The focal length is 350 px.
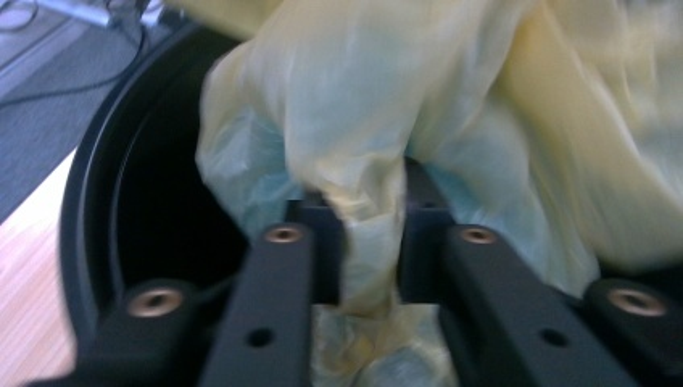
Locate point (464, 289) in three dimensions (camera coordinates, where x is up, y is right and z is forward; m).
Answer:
(-0.018, 0.024, 0.067)

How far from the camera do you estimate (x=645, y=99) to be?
0.107 metres

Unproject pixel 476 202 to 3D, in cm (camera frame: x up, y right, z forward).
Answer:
(-0.3, 4.4, 11.5)

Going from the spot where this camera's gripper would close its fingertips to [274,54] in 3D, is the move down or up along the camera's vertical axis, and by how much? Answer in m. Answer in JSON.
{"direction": "up", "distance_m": 0.036}

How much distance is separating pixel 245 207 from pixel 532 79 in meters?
0.109

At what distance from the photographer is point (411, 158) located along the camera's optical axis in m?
0.108

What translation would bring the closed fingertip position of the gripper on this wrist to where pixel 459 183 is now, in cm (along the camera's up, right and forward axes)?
(-0.1, 3.4, 0.5)

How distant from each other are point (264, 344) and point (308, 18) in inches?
3.25

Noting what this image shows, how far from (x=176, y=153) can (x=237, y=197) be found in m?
0.068

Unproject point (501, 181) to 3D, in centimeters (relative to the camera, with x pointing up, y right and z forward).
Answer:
(0.4, 5.0, 10.9)

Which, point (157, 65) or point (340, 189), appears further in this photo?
point (157, 65)

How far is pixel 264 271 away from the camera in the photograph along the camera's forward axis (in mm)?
67

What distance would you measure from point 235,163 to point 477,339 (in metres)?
0.092

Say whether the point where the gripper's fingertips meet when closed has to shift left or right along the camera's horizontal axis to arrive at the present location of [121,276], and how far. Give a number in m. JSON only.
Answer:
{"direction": "left", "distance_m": 0.079}

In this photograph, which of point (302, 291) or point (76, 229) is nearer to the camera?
point (302, 291)

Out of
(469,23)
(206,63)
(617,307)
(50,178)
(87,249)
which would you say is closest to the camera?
(617,307)

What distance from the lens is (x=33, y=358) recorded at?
0.333 m

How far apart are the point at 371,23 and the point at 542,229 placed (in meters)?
0.085

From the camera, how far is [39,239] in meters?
0.391

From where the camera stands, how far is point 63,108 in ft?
4.211

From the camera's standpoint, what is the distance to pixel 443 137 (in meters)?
0.104

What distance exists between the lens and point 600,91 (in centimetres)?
11.2

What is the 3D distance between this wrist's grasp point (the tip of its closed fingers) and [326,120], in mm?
22

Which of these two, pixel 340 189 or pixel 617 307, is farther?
pixel 340 189

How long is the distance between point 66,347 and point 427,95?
1.375 ft

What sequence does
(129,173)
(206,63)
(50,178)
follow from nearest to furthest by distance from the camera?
1. (129,173)
2. (206,63)
3. (50,178)

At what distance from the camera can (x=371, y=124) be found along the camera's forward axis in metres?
0.094
